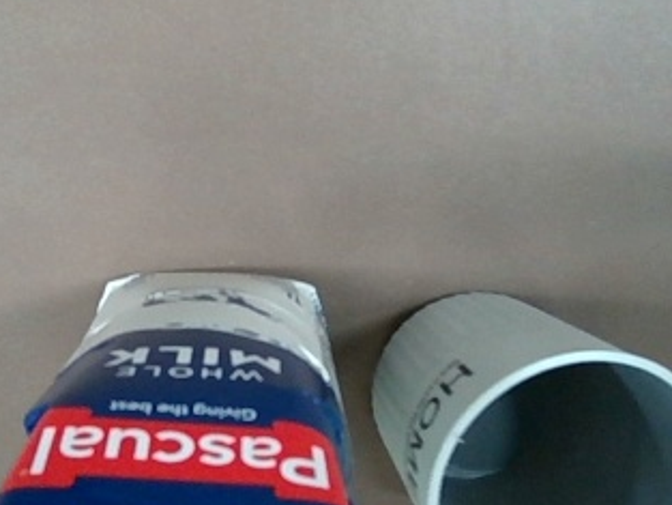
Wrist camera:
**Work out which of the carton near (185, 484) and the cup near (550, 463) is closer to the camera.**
The carton.

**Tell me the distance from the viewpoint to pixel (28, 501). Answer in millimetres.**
119 millimetres.

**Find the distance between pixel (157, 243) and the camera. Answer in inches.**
11.7 inches.

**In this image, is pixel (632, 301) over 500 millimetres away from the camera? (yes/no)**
No.

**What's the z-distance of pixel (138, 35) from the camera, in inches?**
11.3 inches.

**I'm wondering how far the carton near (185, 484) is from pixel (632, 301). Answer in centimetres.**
24.3 centimetres.

